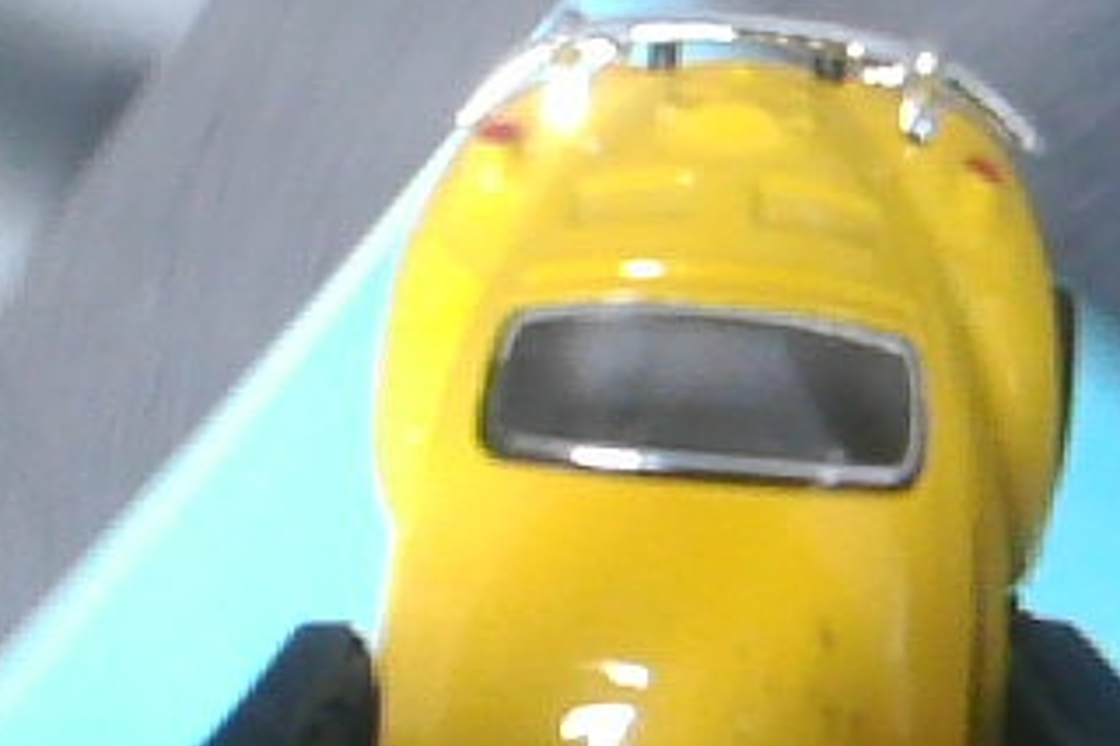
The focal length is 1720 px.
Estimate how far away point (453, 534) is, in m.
0.097
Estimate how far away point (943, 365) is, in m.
0.101
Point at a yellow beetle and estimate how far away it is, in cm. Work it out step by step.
Pixel: (726, 373)
Endpoints: (382, 626), (1003, 669)
Span in pixels = sqrt((1003 - 382)**2 + (669 - 626)**2) = 622 px
Real span ~ 3.5 cm
Distance = focal length * real span / span in pixels = 1720 * 3.5 / 622 = 9.7 cm
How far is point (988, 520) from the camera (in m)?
0.102
